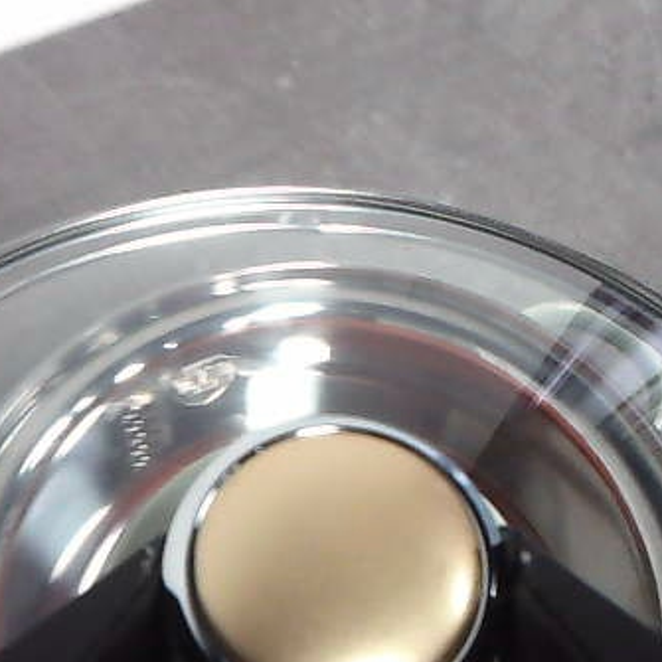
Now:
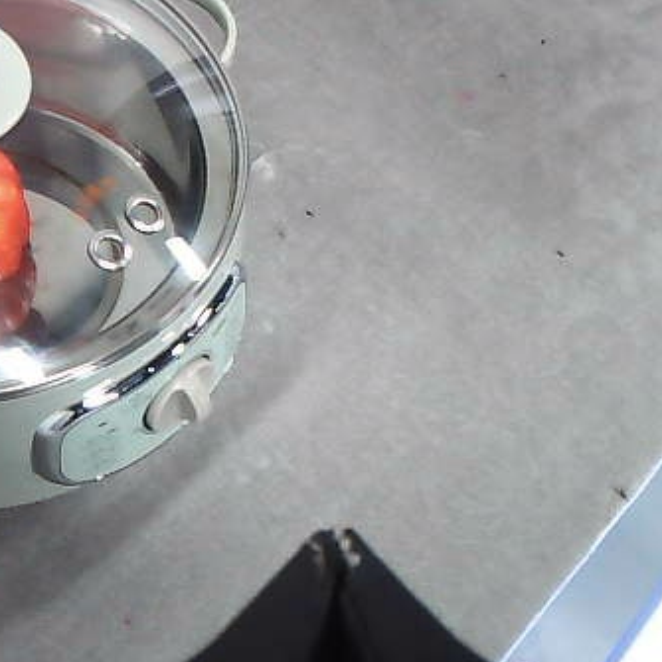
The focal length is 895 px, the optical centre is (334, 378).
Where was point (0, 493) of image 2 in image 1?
out of view
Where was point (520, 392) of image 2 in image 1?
out of view
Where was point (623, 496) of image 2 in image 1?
out of view
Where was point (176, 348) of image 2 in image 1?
out of view
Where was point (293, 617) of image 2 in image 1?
on the gripper
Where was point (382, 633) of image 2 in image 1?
on the gripper
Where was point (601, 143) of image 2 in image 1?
out of view
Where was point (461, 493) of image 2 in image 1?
out of view
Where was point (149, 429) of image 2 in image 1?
out of view
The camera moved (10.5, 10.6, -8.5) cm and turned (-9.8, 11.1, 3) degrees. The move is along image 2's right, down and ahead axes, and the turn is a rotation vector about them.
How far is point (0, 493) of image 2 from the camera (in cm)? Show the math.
Match in image 1: out of view, so can't triangulate
Depth ≈ 39.6 cm
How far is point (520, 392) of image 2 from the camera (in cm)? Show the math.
Match in image 1: out of view, so can't triangulate
Depth ≈ 52.4 cm
